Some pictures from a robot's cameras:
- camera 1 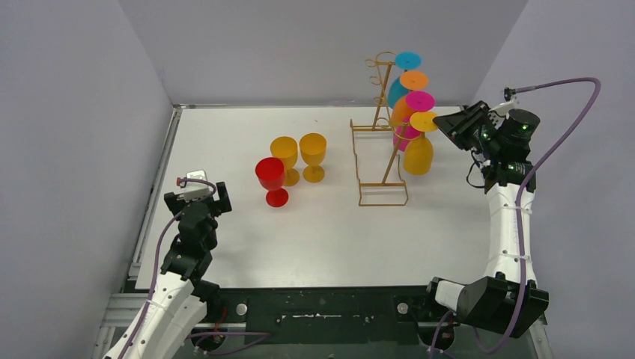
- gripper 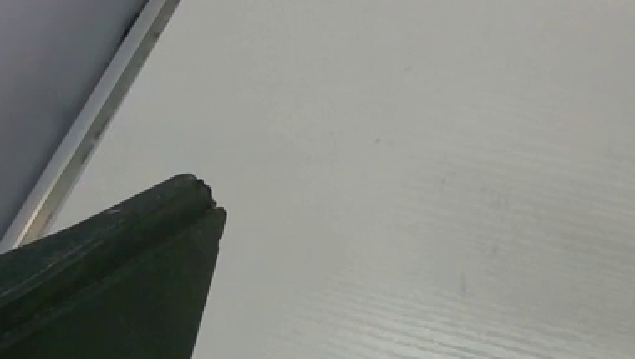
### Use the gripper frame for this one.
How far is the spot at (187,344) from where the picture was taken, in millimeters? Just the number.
143

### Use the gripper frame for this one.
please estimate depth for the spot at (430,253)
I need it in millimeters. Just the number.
322

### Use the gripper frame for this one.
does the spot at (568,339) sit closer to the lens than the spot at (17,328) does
Nope

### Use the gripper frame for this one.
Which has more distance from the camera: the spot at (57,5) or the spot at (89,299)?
spot at (57,5)

